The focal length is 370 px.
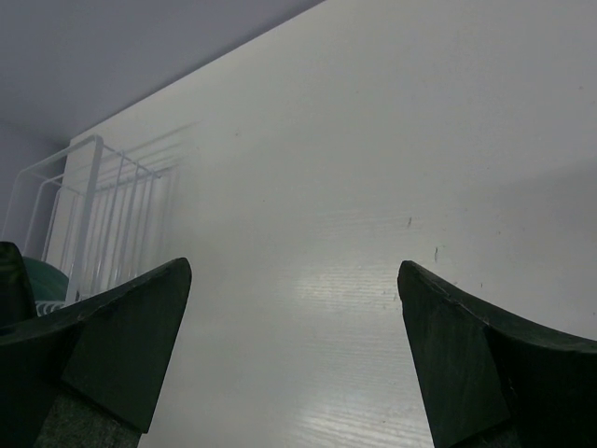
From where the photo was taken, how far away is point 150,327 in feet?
0.37

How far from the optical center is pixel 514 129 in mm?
290

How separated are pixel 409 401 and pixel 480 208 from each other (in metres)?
0.17

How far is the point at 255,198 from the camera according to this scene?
17.55 inches

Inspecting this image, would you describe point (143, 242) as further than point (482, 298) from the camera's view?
Yes

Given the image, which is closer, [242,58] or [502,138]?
[502,138]

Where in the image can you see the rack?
[92, 215]

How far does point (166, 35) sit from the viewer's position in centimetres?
52.8

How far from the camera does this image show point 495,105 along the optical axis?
30.3 centimetres

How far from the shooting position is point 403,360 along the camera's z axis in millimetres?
301

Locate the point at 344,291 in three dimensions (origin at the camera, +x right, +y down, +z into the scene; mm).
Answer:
(37, 66, 347)

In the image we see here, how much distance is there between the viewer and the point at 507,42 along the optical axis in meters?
0.31

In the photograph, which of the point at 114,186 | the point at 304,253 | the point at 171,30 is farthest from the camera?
the point at 114,186

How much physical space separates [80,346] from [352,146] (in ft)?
1.09

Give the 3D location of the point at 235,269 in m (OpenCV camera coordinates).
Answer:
(-0.084, 0.057, 0.439)

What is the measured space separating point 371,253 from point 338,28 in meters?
0.27

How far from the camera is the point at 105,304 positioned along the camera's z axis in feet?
0.31

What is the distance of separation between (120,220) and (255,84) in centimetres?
33.7
